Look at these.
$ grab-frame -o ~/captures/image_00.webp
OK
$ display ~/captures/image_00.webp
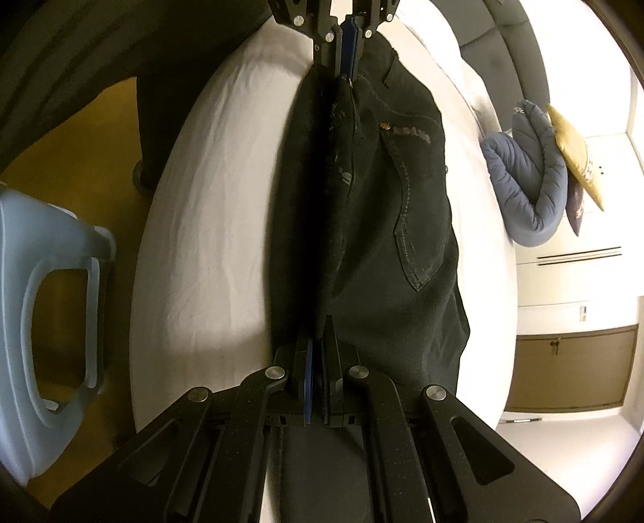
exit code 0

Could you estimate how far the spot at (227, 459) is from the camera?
0.043 m

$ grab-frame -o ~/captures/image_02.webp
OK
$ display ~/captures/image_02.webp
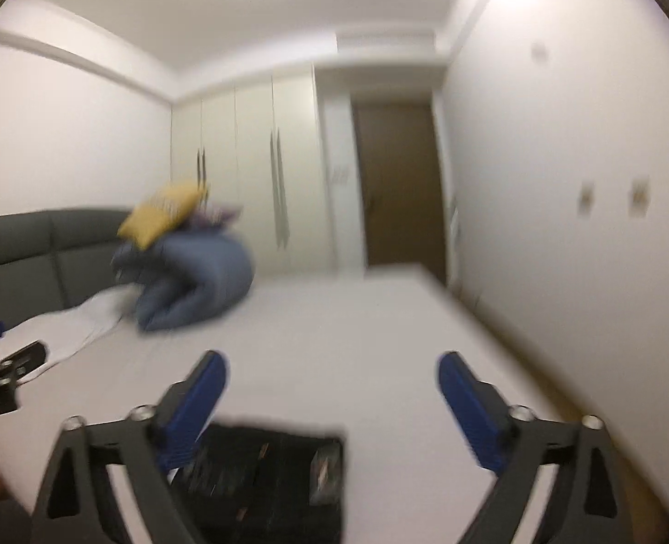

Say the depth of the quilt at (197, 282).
1.189 m

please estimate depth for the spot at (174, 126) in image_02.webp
2.475 m

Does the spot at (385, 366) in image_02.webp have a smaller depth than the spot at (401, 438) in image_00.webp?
no

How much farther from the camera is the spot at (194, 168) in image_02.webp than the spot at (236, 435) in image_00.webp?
2.521 m

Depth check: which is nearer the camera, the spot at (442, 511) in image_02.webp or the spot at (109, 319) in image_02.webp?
the spot at (442, 511) in image_02.webp

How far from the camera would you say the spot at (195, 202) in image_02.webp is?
1.368 m

